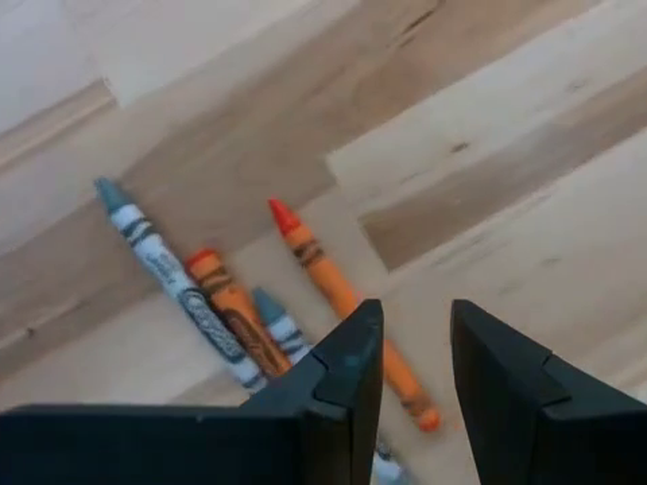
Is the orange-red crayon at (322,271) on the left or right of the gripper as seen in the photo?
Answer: left
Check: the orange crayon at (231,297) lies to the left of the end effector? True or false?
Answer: True.
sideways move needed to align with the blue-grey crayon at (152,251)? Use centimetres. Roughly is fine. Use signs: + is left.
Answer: +8
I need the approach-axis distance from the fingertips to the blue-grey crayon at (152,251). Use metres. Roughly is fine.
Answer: 0.03
